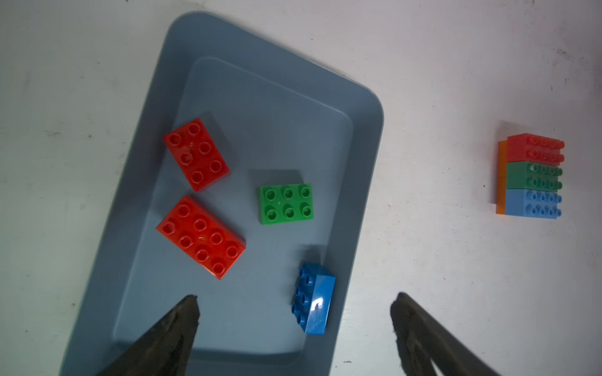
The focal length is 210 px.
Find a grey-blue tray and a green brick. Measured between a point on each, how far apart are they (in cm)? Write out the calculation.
Grey-blue tray: pixel (293, 122), depth ≈ 21.5 cm
Green brick: pixel (285, 201), depth ≈ 19.0 cm
Gap in the image plane ≈ 7.4 cm
Depth gap = 21.5 - 19.0 = 2.5 cm
Distance = sqrt(gap in the image plane^2 + depth gap^2) = sqrt(7.4^2 + 2.5^2) = 7.8 cm
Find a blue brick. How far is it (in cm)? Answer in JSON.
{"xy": [527, 202], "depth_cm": 25.5}
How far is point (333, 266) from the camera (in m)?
0.208
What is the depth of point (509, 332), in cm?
29.6
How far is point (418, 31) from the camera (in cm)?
26.0
